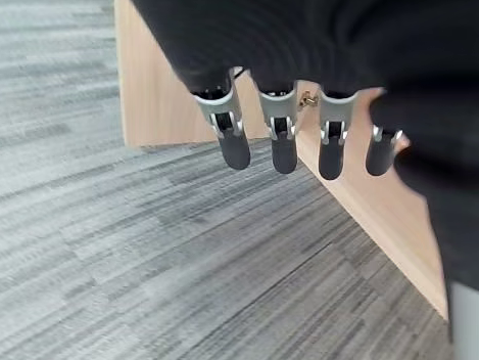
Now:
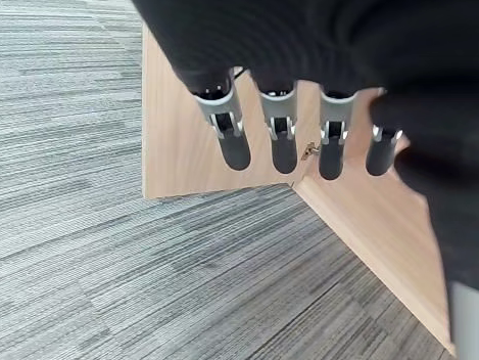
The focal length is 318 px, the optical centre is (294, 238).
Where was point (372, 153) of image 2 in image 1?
on the gripper
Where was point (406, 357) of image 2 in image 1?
[397, 316]
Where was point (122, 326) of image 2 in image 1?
[107, 278]
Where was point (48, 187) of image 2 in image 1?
[25, 131]
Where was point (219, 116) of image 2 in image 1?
on the gripper
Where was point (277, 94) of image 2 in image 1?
on the gripper
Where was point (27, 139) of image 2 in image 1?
[0, 78]
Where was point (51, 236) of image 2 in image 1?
[30, 184]
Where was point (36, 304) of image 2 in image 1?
[17, 253]
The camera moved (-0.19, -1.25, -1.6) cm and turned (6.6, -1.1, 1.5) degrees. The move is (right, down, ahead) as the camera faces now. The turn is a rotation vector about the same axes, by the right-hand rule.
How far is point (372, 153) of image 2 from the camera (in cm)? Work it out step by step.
Same point in image 1: it moves with the camera, so can't triangulate
Estimated depth ~ 16.9 cm
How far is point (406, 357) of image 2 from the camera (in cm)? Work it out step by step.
Same point in image 1: (397, 316)
Lens distortion: small
With the camera's turn undone = (397, 316) rotated by (-6.6, 1.1, -1.5) degrees = (410, 354)
Shift in x = 410 - 406 = 4 px, too small to triangulate
Estimated depth ~ 62.1 cm
